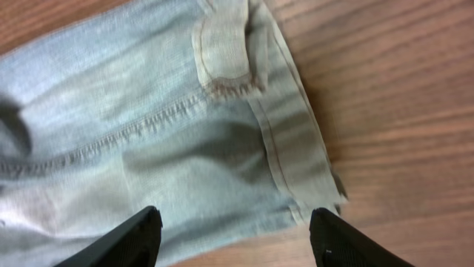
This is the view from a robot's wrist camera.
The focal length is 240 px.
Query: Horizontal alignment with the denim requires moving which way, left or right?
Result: Left
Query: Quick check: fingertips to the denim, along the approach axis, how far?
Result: 10.5 centimetres
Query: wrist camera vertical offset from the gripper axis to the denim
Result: Up by 0.3 centimetres
